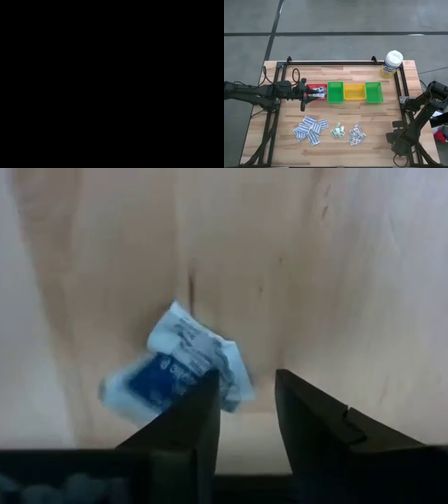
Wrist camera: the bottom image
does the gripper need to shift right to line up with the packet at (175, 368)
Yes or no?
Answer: no
